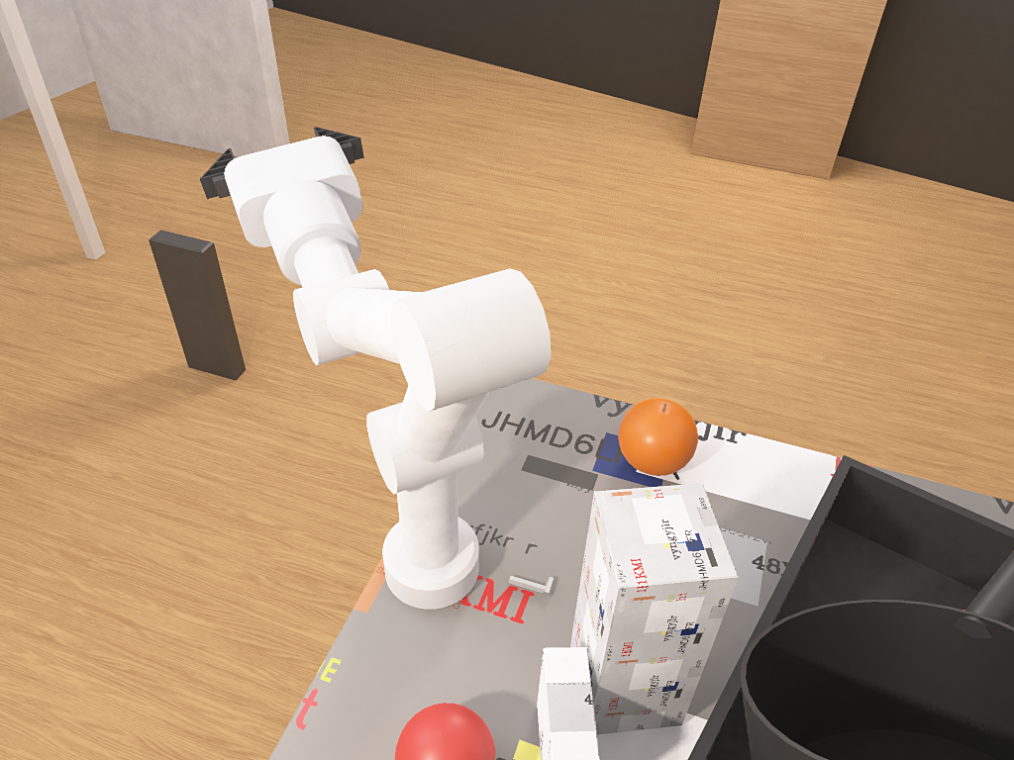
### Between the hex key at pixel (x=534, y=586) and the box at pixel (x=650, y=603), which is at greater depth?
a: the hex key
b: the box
a

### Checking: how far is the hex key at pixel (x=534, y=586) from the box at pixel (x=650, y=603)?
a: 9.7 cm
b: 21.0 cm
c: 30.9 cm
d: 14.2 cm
b

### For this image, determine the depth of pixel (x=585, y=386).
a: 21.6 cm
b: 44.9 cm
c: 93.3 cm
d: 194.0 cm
d

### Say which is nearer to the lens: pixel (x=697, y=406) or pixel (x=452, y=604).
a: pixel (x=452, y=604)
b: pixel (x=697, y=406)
a

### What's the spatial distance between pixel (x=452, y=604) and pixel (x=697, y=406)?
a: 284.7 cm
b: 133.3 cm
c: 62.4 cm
b

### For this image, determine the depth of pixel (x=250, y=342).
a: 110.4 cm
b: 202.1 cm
b

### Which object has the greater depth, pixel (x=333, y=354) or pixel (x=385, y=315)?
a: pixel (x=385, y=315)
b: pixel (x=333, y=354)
b

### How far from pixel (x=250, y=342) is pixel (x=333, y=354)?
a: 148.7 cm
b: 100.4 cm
a

